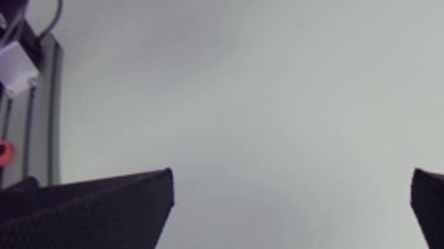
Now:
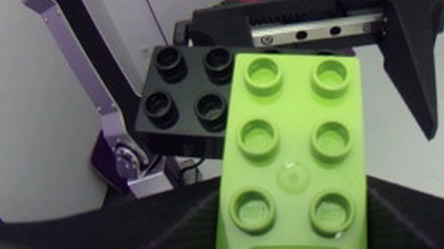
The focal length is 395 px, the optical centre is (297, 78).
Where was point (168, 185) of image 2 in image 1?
[26, 60]
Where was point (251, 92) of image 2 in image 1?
moved
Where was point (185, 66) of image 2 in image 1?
moved
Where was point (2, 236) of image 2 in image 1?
on the gripper
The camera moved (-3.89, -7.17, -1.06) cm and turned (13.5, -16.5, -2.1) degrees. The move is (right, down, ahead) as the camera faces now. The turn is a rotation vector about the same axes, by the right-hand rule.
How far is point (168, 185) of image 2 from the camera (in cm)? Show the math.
Same point in image 1: (26, 60)
Lens distortion: too large to triangulate
Depth ≈ 48.9 cm
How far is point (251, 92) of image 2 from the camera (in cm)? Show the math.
Same point in image 1: it moved, so can't triangulate
Depth ≈ 10.2 cm
